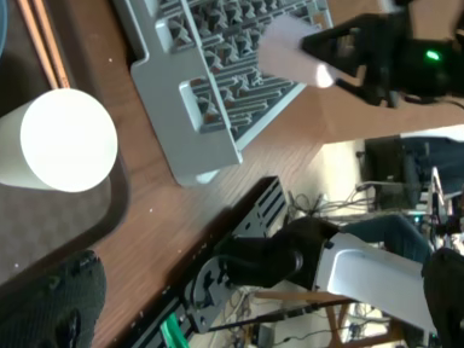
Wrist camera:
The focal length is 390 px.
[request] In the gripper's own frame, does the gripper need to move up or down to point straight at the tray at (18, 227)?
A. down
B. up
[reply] A. down
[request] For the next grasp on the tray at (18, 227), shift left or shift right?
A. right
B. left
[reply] B. left
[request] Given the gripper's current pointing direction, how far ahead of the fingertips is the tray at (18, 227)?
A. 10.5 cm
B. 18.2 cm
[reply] B. 18.2 cm
